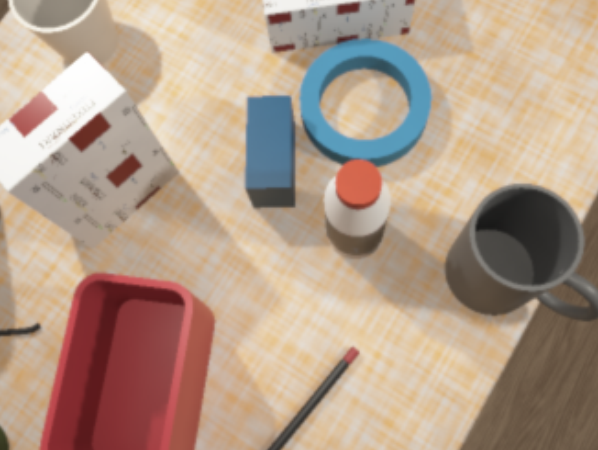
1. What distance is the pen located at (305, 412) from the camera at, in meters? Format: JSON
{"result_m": 0.531}
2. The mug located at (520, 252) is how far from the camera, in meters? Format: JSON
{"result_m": 0.557}
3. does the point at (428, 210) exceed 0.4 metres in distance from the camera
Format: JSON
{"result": true}
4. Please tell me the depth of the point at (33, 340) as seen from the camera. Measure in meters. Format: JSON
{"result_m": 0.564}
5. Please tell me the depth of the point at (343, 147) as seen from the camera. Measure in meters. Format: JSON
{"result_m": 0.566}
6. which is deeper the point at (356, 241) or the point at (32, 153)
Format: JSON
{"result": "point at (356, 241)"}
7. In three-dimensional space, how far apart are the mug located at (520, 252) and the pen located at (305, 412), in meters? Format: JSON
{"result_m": 0.207}
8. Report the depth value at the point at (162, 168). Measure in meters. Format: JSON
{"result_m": 0.563}
